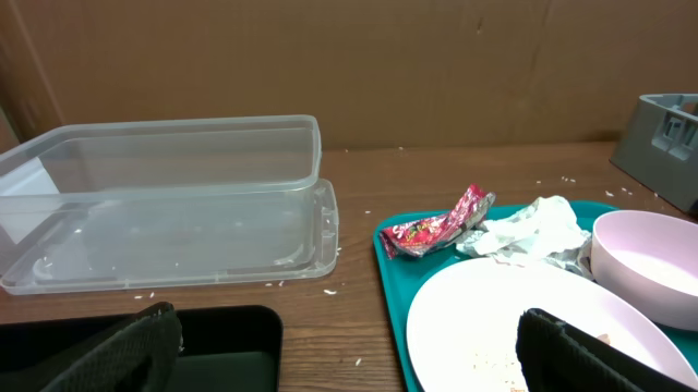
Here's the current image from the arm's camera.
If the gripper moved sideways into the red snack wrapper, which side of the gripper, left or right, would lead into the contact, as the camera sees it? right
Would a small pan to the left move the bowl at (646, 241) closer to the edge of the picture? yes
